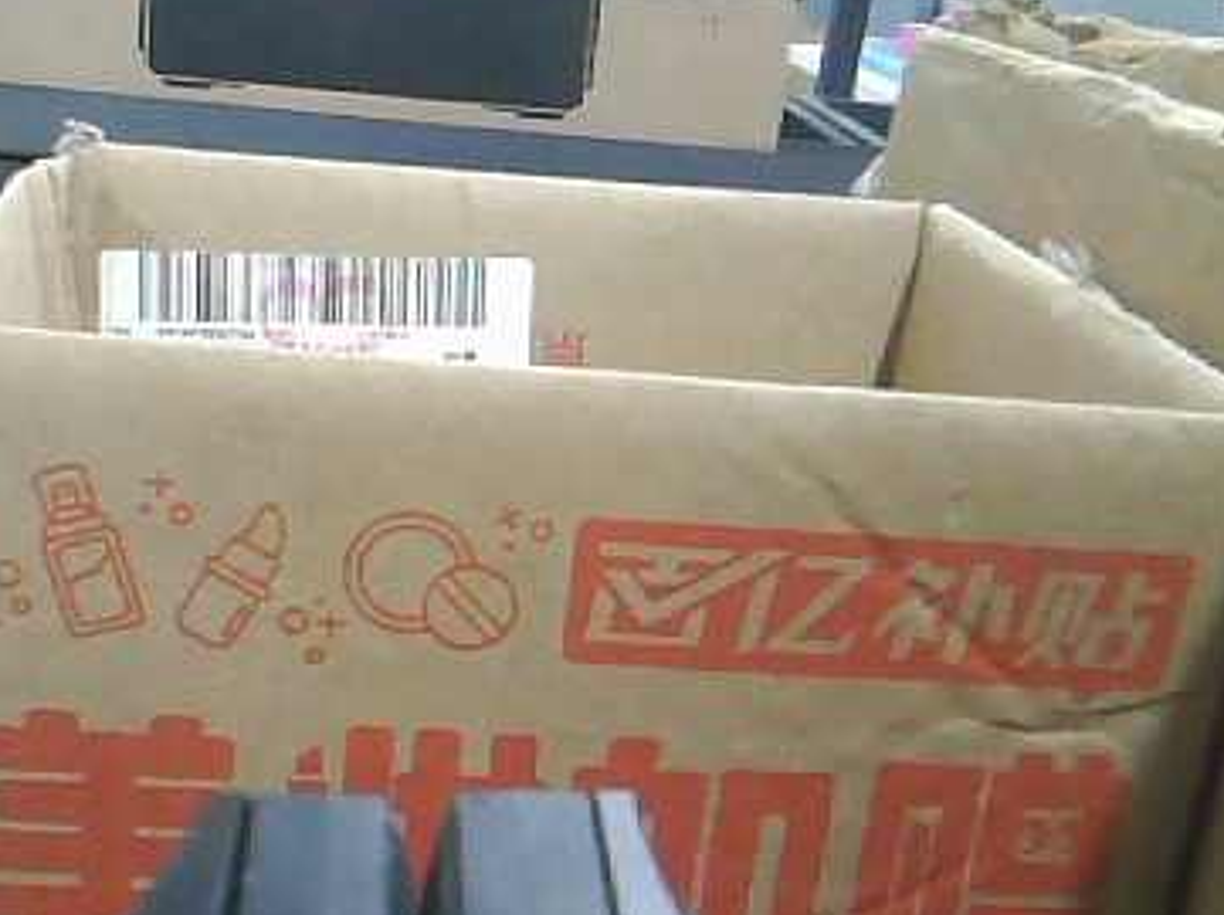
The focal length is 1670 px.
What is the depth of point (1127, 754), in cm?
25.3
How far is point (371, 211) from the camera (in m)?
0.377
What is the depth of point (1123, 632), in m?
0.245
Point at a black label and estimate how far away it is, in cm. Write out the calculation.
Location: (371, 22)
Opposite edges: (144, 1), (590, 41)
Size in the image = √((590 − 144)² + (41 − 1)²) = 448 px
True size ≈ 24.4 cm
Depth = focal length × true size / size in the image = 1670 × 24.4 / 448 = 91.0 cm
